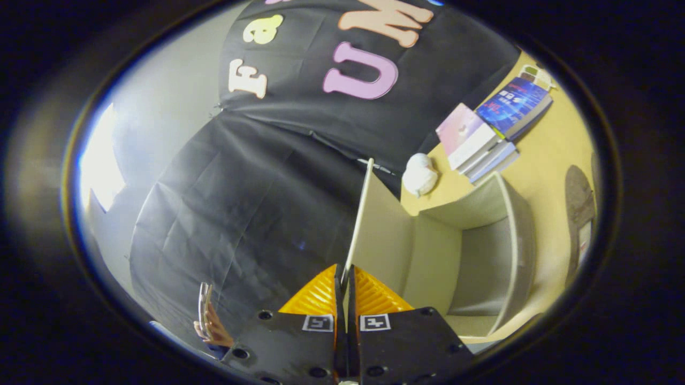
Does the camera see point (458, 119) at a greater distance than point (353, 78)?
[A] No
[B] Yes
-> [A]
How long would a straight line from point (216, 208) to point (458, 119) be?
[A] 39.3in
[B] 24.7in
-> [A]
Determine whether point (301, 107) or point (459, 154) is closer to the camera.
[A] point (459, 154)
[B] point (301, 107)
-> [A]
Point (216, 208) is how far from the camera?
[A] 39.5in
[B] 24.6in
[C] 9.5in
[D] 15.3in
-> [B]
Point (271, 223) — depth?
[A] 26.6in
[B] 16.8in
-> [A]
